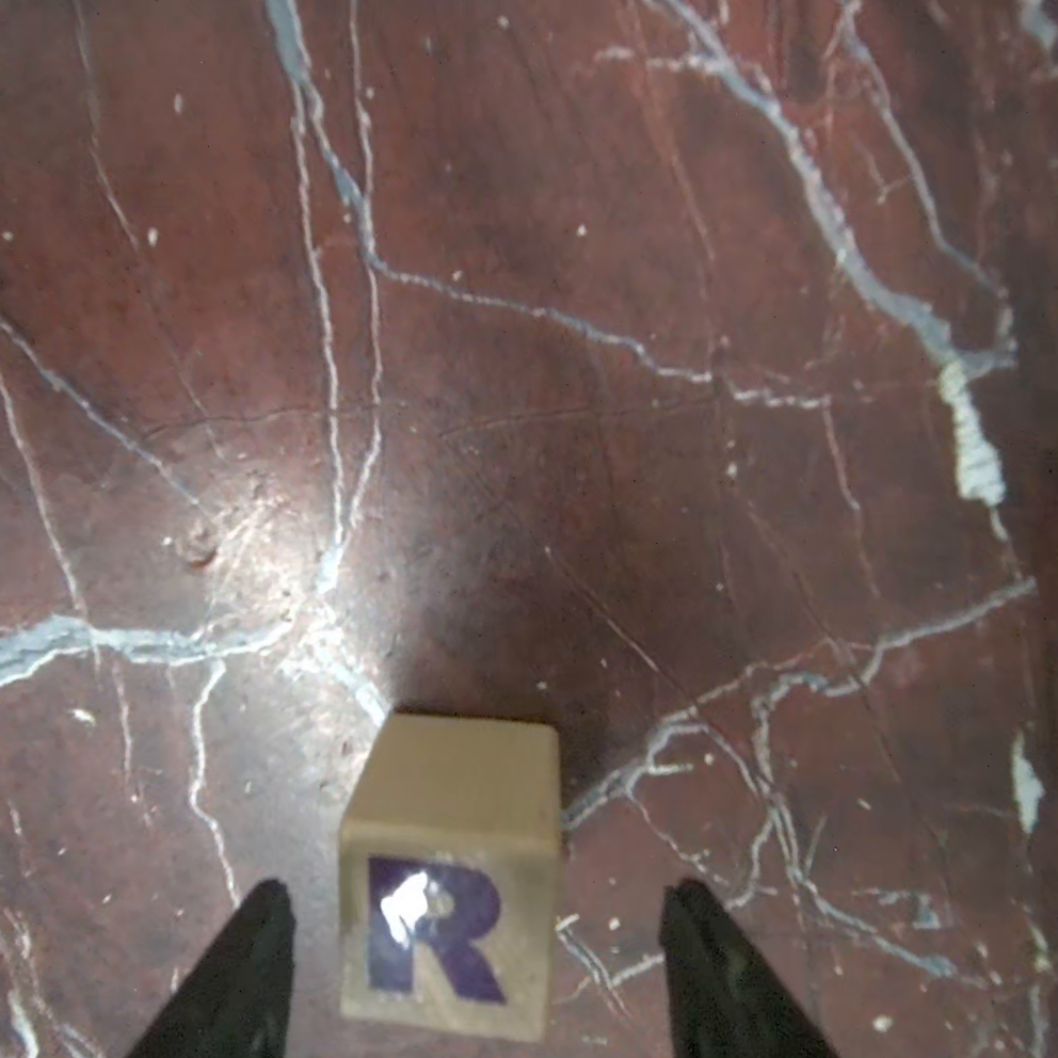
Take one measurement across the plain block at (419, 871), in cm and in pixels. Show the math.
True size ≈ 2.9 cm
Opposite edges: (340, 864), (558, 884)
Apparent size = √((558 - 340)² + (884 - 864)²) = 219 px
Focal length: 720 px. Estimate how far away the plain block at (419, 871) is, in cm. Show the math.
Depth = focal length · true size / apparent size = 720 · 2.9 / 219 = 9.5 cm
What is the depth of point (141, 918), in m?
0.138
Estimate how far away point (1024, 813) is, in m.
0.115
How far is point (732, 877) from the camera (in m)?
0.123
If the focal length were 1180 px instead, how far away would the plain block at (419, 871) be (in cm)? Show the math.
Depth = focal length · true size / apparent size = 1180 · 2.9 / 219 = 15.6 cm
